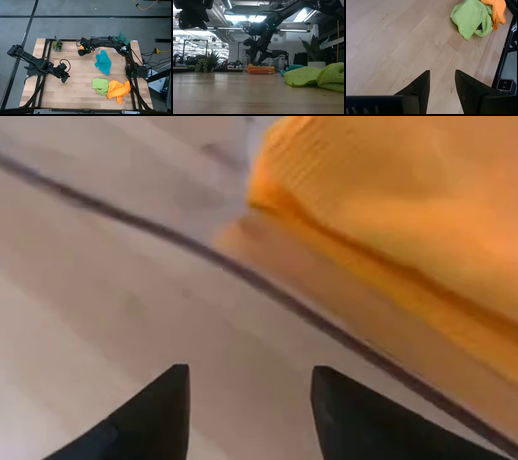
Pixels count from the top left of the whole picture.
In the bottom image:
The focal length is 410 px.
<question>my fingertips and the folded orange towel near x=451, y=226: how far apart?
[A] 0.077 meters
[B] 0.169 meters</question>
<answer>A</answer>
